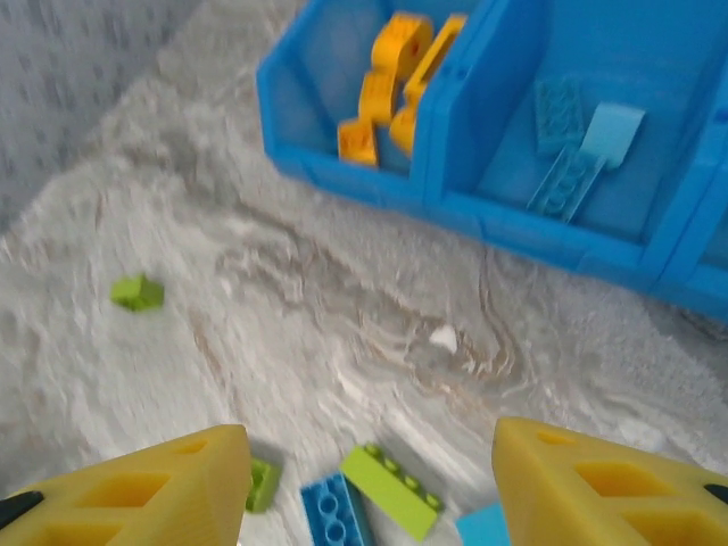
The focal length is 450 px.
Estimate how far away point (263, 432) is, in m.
0.332
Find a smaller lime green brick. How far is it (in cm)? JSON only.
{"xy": [138, 295], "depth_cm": 38.4}
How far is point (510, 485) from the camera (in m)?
0.084
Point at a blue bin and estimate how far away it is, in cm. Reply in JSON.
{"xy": [645, 56], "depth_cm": 37.2}
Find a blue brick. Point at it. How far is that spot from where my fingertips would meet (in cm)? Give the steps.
Where the fingertips would meet: at (370, 441), depth ~ 9.3 cm
Blue brick: at (332, 501), depth ~ 28.2 cm
Forward = object depth - fingertip depth = 28.2 - 9.3 = 18.9 cm
Right of the fingertips ~ -2.2 cm
Down from the fingertips ~ 11.0 cm
Straight-line distance = sqrt(forward**2 + right**2 + down**2) = sqrt(18.9**2 + (-2.2)**2 + 11.0**2) = 22.0 cm
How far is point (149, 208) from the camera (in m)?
0.472
